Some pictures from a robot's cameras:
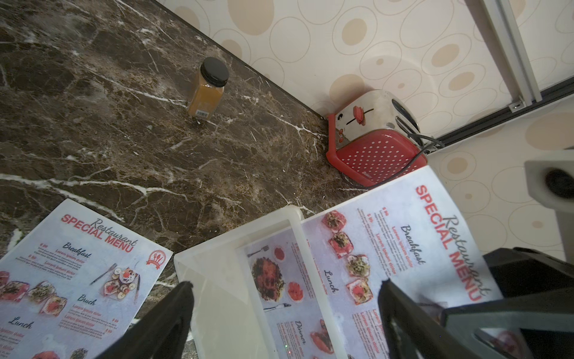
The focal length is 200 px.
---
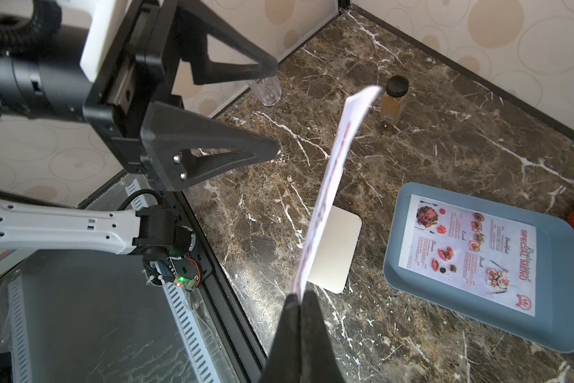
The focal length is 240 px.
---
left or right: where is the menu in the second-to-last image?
left

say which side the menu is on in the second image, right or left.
right

